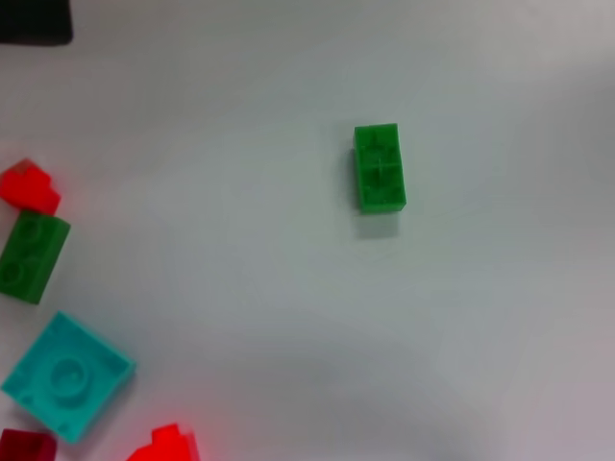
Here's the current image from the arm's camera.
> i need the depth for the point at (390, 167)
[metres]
about 0.218 metres
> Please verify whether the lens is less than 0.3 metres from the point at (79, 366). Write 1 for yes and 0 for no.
1
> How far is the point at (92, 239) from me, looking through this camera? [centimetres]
about 21.9 centimetres
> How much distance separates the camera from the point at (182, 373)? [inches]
about 8.2 inches
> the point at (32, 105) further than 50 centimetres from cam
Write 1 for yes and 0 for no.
0
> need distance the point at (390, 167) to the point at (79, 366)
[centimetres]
about 13.0 centimetres
